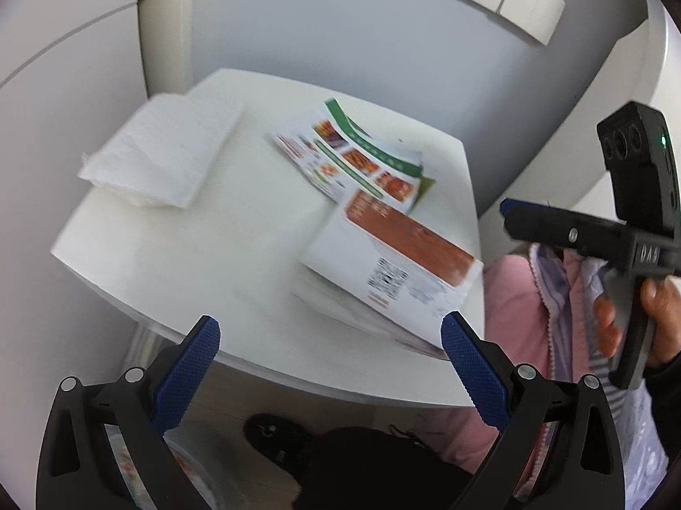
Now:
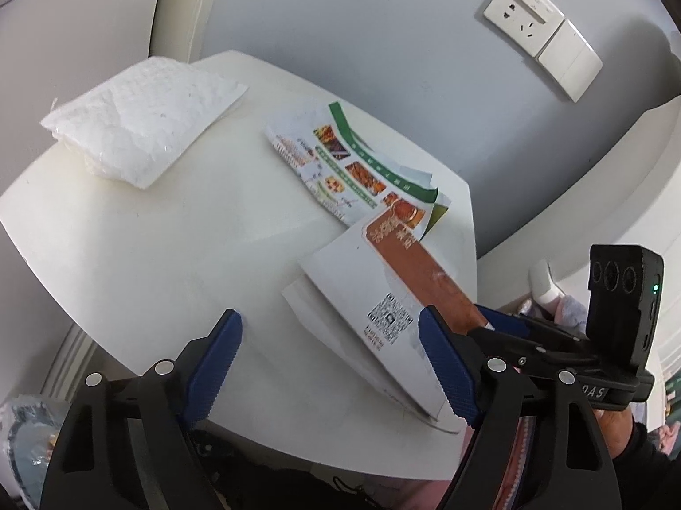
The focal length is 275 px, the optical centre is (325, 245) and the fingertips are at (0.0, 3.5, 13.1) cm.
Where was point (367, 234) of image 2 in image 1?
[348, 215]
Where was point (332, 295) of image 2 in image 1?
[332, 275]
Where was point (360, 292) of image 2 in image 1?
[355, 266]
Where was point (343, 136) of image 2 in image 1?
[341, 128]
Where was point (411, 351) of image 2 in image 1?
[413, 301]
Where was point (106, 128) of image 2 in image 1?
[139, 168]
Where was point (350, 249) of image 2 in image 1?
[338, 232]
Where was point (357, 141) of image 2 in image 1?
[355, 130]
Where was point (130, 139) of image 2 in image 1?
[162, 172]
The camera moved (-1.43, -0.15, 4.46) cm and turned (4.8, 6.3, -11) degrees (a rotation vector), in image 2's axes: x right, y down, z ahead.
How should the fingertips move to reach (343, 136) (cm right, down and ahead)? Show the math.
Match in image 1: (341, 128)
Lens distortion: too large to triangulate
Depth ≈ 22.9 cm
Right of the camera ≈ 1.6 cm
Down from the camera ≈ -9.6 cm
From the fingertips = (right, down, depth) - fingertips = (1.6, -9.6, 22.9) - (0.0, 3.5, 13.1) = (1.6, -13.1, 9.8) cm
Between the fingers? no
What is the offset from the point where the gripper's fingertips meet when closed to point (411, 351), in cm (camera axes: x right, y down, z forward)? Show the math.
Match in image 1: (413, 301)
Lens distortion: small
With the camera's turn undone = (413, 301) rotated by (-4.8, -6.3, 11) degrees = (368, 337)
Shift in x = 368 - 411 = -43 px
Pixels from centre = 368 - 325 = 43 px
Depth = (focal length * move right - pixels from centre * move ahead) / shift = (275 * (-1.43) - 43 * 4.46) / (-43) = (-393.25 - 191.78) / (-43) = -585.03 / (-43) = 13.6 cm
Right of the camera ≈ 4.6 cm
Down from the camera ≈ 5.8 cm
From the fingertips = (right, down, depth) - fingertips = (4.6, 5.8, 13.6) - (0.0, 3.5, 13.1) = (4.6, 2.3, 0.5) cm
Between the fingers? no
